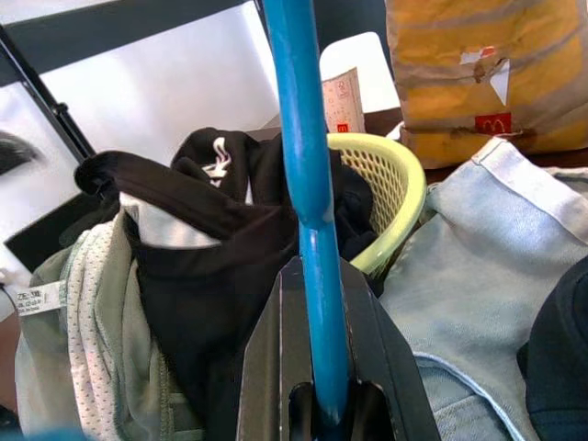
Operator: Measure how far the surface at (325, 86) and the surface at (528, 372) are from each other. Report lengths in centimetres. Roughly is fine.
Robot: 48 cm
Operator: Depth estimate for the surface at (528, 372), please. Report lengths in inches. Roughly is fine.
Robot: 7 in
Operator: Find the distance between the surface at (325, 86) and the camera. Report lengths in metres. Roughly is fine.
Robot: 0.57 m
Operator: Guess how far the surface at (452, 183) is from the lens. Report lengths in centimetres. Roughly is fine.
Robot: 30 cm
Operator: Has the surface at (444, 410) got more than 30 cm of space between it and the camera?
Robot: Nope
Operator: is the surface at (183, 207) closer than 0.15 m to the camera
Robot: Nope
